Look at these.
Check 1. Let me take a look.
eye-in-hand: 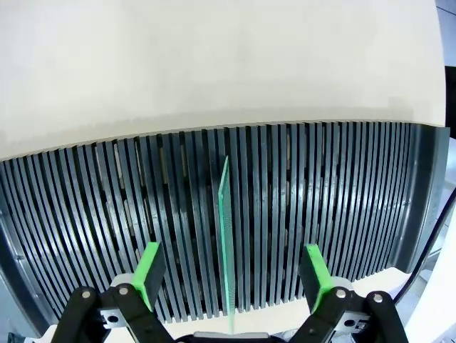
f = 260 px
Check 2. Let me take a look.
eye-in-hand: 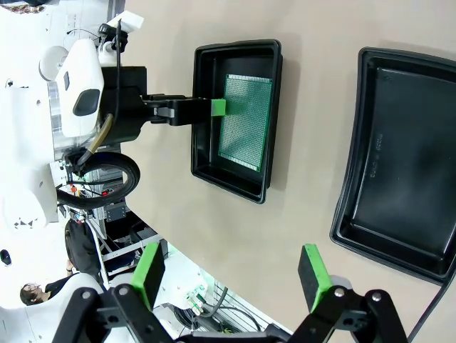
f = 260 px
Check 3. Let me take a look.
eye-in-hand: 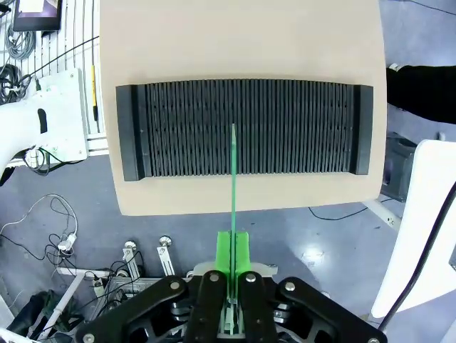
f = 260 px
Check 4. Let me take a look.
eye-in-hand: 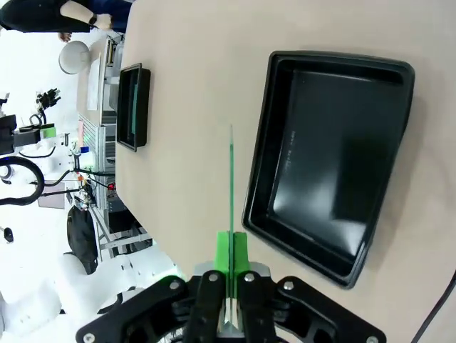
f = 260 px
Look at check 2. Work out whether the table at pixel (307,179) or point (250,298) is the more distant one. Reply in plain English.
Point (250,298) is deeper.
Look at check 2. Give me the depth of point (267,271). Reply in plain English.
About 362 mm.
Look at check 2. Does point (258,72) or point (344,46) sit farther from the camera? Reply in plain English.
Point (258,72) is the farther one.
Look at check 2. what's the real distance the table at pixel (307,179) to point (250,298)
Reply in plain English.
My estimate is 240 mm.
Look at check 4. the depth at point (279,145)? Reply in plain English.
Its depth is about 266 mm.
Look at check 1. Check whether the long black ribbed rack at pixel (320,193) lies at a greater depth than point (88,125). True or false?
true
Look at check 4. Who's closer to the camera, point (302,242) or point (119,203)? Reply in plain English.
Pretty sure it's point (302,242).
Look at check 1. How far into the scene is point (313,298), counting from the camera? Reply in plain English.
Its depth is about 104 mm.
